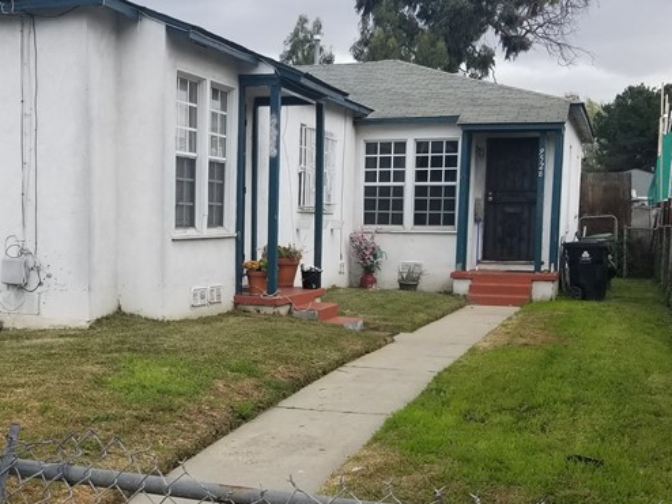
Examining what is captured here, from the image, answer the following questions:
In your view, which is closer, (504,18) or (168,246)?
(168,246)

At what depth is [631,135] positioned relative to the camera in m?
45.4

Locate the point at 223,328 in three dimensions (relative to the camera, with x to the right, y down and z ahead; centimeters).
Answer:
(-122, 83, 1152)

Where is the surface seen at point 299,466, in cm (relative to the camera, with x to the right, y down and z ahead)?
(-22, 130, 640)

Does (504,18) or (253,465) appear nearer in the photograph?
(253,465)

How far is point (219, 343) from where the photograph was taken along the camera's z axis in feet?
33.9

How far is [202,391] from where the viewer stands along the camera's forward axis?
795cm

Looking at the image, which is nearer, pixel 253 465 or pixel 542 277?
pixel 253 465

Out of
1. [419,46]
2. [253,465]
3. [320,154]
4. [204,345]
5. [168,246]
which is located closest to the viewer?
[253,465]

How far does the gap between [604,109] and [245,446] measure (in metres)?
43.1

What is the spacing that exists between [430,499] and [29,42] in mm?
7715

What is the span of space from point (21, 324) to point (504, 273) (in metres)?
9.95

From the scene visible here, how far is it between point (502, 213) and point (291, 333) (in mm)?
9747

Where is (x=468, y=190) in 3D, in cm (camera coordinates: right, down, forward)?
(235, -108, 1972)

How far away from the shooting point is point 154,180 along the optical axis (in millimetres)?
11773

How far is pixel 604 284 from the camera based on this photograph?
1855 centimetres

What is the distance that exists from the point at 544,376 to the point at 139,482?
25.4 ft

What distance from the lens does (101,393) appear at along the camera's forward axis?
7.58 m

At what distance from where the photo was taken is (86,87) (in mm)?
11127

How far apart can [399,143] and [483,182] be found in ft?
5.70

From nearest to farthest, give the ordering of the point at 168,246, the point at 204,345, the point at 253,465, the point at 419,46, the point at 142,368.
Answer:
the point at 253,465 → the point at 142,368 → the point at 204,345 → the point at 168,246 → the point at 419,46

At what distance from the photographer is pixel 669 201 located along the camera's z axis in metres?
23.1

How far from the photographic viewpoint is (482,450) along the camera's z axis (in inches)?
260
